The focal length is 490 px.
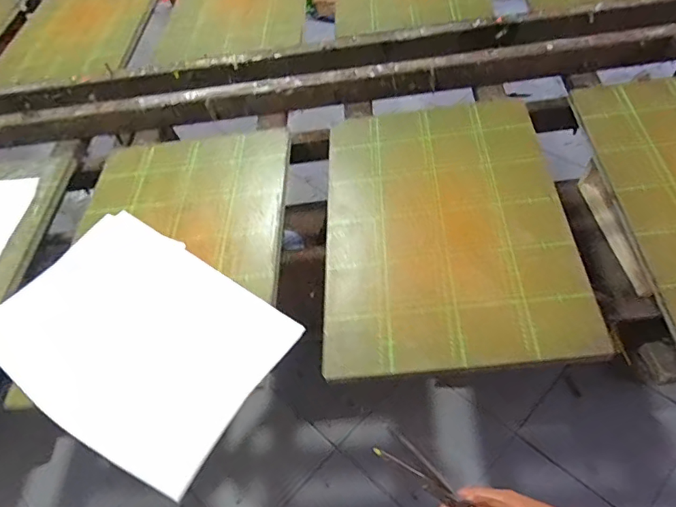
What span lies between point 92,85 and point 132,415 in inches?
34.43

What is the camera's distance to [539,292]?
2.290 ft

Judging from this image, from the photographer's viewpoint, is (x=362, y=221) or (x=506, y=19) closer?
(x=362, y=221)

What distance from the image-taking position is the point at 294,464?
1501 mm

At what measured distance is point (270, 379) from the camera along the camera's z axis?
5.289ft

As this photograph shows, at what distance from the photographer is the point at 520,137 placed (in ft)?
3.011

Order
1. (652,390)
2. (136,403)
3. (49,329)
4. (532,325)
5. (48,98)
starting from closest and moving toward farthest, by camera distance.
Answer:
(532,325) < (136,403) < (49,329) < (48,98) < (652,390)

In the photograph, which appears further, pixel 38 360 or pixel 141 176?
pixel 141 176

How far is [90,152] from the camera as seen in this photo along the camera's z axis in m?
1.231

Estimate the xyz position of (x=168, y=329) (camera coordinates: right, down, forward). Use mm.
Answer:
(-274, 129, 810)

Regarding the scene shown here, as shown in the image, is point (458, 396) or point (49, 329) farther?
point (458, 396)

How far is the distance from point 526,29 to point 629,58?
0.785 ft

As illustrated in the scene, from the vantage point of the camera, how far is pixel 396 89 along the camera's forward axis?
42.69 inches

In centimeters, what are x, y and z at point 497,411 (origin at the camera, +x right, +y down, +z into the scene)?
(49.8, 49.7, 144.2)

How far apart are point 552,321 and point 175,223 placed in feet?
2.210

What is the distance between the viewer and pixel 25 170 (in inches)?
44.81

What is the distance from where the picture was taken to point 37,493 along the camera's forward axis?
154.4cm

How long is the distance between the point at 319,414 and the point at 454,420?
439 mm

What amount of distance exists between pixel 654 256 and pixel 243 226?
0.698 m

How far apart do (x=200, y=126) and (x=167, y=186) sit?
8.51 inches

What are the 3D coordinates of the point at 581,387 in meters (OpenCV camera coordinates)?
(0.750, 0.413, 1.409)

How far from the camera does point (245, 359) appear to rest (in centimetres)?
74.6

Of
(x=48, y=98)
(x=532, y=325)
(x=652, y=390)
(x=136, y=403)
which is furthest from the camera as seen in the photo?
(x=652, y=390)
